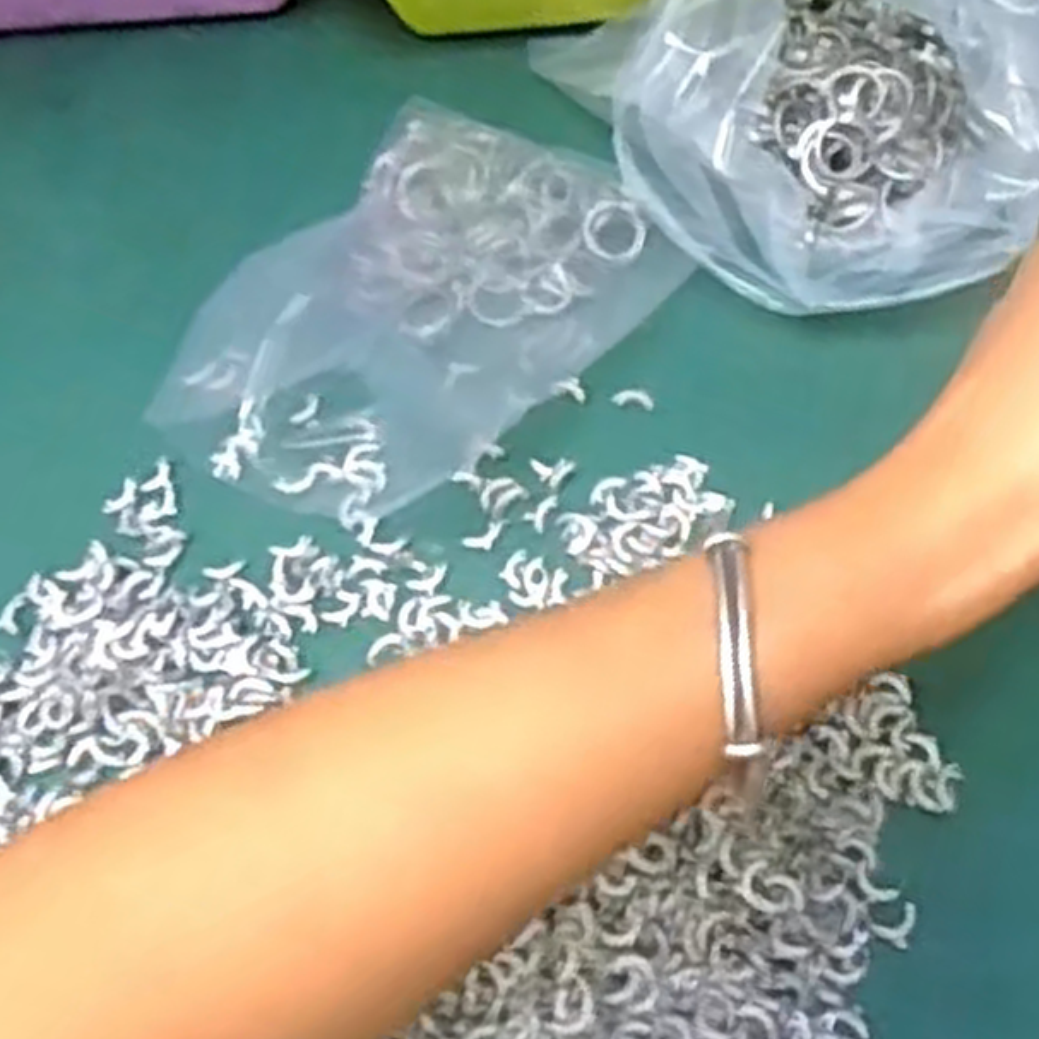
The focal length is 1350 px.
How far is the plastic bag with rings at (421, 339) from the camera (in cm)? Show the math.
Edges: (242, 485), (590, 157)
Actual size ≈ 17.1 cm
Apparent size = √((590 − 242)² + (485 − 157)²) = 478 px
Depth = focal length × actual size ÷ apparent size = 1350 × 17.1 ÷ 478 = 48.3 cm
